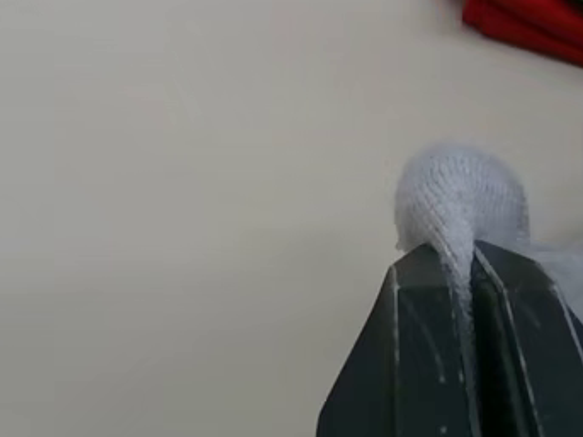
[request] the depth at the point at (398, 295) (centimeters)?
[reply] 7.2
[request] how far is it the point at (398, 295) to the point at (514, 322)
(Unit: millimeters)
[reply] 13
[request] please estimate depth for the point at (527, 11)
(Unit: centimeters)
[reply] 28.0
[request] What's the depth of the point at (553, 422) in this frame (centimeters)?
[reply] 5.8
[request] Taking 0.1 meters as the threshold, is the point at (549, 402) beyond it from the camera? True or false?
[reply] False.
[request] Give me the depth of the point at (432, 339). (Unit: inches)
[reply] 2.6
